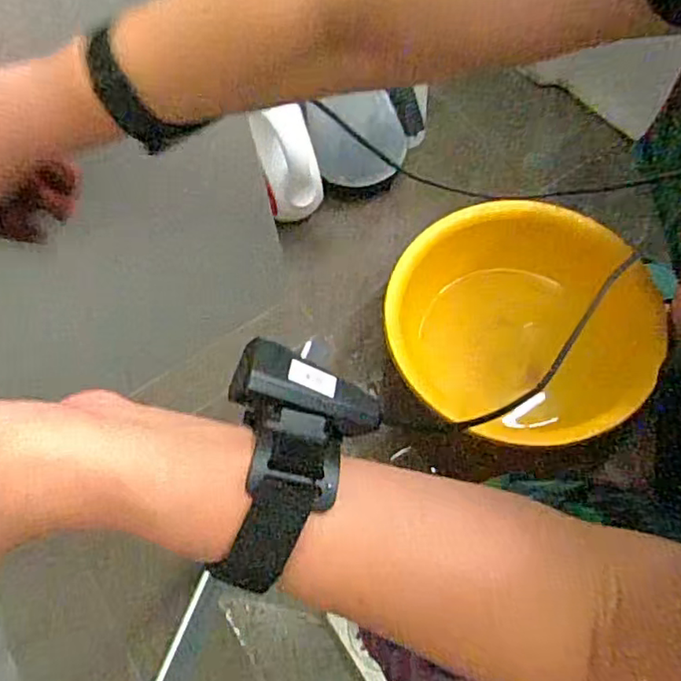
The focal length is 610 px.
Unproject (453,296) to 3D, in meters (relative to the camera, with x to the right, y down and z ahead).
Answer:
(0.150, -0.059, 0.815)

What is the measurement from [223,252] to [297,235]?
109 mm

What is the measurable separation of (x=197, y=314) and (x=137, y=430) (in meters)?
0.629

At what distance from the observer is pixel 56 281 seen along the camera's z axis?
76.7 cm

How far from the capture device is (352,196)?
890mm

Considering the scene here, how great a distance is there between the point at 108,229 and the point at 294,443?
25.54 inches

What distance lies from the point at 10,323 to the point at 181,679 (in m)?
0.450

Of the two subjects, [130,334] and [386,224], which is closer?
[130,334]

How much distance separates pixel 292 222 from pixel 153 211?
19.2 cm

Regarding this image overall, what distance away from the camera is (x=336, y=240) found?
0.895 m

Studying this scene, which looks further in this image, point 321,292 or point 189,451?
point 321,292

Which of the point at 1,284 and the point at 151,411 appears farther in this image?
the point at 1,284

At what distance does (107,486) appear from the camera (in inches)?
8.59

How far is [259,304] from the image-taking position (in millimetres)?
871

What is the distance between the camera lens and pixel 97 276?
79.7cm

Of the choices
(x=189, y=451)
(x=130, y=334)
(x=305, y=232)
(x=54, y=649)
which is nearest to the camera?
(x=189, y=451)

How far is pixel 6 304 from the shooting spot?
729 millimetres

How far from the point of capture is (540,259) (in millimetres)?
834

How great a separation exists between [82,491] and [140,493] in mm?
20

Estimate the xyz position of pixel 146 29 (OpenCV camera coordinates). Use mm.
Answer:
(-107, -172, 340)

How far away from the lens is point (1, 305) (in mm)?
726

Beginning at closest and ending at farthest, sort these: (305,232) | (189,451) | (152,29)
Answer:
(189,451) < (152,29) < (305,232)

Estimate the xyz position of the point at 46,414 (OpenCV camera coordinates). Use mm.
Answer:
(-110, 28, 228)
